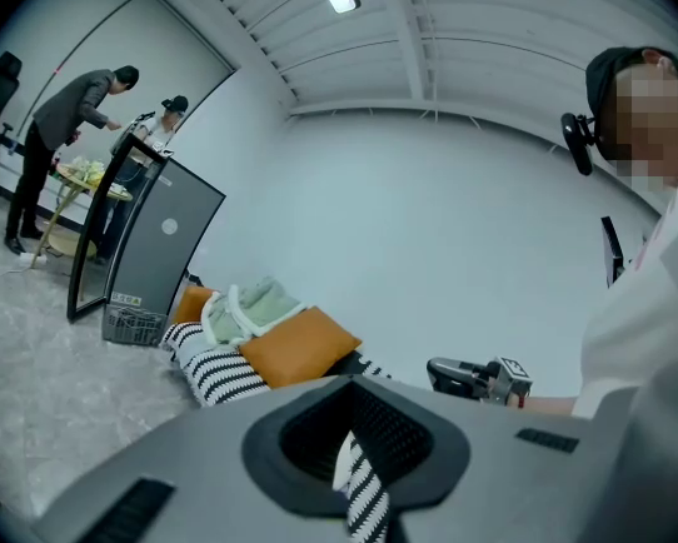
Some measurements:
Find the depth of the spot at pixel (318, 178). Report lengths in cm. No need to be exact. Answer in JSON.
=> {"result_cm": 147}
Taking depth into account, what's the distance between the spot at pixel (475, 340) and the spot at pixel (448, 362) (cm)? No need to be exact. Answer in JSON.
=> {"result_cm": 73}
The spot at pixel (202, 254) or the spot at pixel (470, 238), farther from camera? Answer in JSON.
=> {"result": "spot at pixel (202, 254)"}
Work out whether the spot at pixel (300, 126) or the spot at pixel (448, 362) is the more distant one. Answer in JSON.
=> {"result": "spot at pixel (300, 126)"}
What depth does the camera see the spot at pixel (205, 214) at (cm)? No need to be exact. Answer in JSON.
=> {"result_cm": 79}
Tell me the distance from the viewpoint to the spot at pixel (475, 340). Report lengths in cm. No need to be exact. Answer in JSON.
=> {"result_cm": 74}
